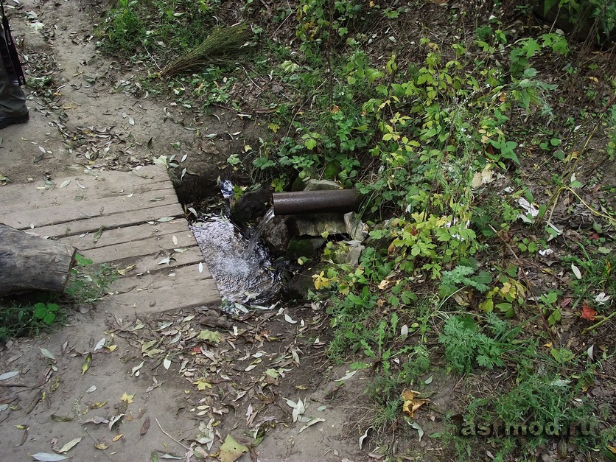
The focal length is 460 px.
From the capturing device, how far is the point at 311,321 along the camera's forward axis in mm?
4098

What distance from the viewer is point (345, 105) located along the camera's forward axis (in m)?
5.28

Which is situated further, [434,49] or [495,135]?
[434,49]

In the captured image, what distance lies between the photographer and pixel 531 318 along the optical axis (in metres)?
3.06

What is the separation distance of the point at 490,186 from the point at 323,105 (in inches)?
91.8

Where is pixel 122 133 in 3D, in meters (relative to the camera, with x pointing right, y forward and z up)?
(-2.30, 5.68, 1.21)

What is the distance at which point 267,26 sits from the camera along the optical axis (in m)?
6.81

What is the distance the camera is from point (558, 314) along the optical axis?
2994 mm

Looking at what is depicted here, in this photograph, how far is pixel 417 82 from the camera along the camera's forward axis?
4551 mm

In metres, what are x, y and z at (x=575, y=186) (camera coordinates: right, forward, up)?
(1.95, 3.34, 0.33)

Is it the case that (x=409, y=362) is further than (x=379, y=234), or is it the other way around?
(x=379, y=234)

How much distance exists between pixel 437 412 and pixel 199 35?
6.17 metres

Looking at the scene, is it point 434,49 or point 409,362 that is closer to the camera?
point 409,362

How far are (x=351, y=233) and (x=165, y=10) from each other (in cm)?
484

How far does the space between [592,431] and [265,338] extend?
2393mm

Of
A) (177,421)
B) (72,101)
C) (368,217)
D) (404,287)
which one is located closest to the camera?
(177,421)

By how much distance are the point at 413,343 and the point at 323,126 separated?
291 centimetres

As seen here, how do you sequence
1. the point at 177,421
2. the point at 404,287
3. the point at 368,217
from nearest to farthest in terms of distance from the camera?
the point at 177,421 < the point at 404,287 < the point at 368,217

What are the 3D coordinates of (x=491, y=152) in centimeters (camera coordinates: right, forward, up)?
(168, 418, 72)

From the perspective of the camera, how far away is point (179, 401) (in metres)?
3.13

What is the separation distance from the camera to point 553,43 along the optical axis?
407 cm

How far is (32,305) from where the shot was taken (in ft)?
11.3

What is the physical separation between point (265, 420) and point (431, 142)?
2.97 meters
